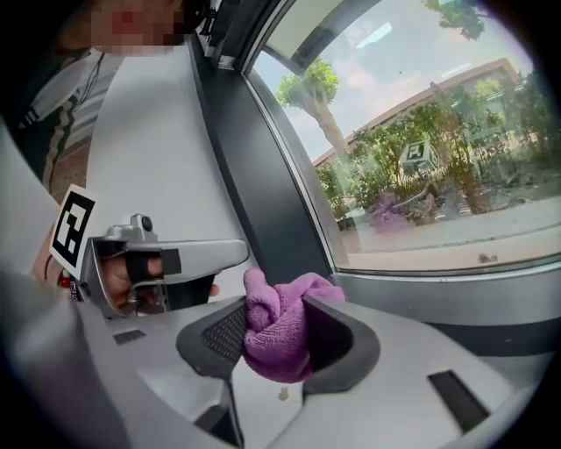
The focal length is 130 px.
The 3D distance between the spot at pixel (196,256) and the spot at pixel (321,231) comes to 19.9 cm.
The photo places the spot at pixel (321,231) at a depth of 23.1 cm.
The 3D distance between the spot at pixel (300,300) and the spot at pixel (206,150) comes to 26.5 cm.
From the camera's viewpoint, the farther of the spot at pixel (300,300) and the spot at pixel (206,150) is the spot at pixel (206,150).
